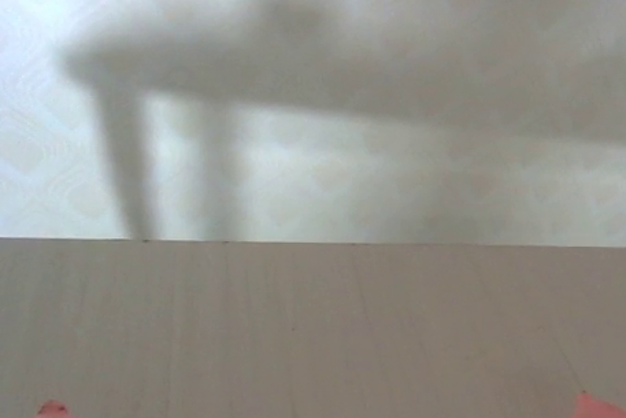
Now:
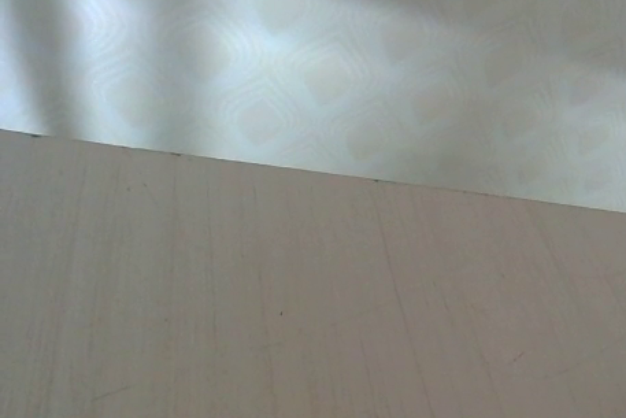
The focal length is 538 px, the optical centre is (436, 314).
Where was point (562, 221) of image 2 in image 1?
[491, 257]
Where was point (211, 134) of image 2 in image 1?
[247, 223]
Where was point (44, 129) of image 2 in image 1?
[129, 234]
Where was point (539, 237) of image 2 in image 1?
[471, 270]
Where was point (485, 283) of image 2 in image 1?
[428, 303]
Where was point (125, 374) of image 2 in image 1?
[206, 366]
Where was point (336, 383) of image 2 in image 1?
[326, 366]
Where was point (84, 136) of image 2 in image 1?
[158, 235]
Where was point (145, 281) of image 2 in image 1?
[213, 317]
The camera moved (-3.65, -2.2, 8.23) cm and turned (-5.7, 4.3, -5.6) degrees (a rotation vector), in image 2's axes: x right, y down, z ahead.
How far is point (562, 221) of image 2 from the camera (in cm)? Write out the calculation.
In image 1: (491, 257)
Lens distortion: small
With the camera's turn undone = (491, 257) rotated by (5.7, -4.3, 5.6) degrees = (459, 206)
Shift in x = 459 − 562 = -103 px
Pixels from centre = 459 − 436 = 23 px
Depth = (focal length × move right − pixels from centre × move ahead) / shift = (538 × (-3.65) − 23 × 8.23) / (-103) = (-1963.7 − 189.29) / (-103) = -2152.99 / (-103) = 20.9 cm
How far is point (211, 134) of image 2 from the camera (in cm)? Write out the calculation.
In image 1: (247, 223)
Lens distortion: small
With the camera's turn undone = (247, 223) rotated by (5.7, -4.3, 5.6) degrees = (208, 142)
Shift in y = 142 − 134 = 8 px, too small to triangulate
Estimated depth ≈ 30.6 cm
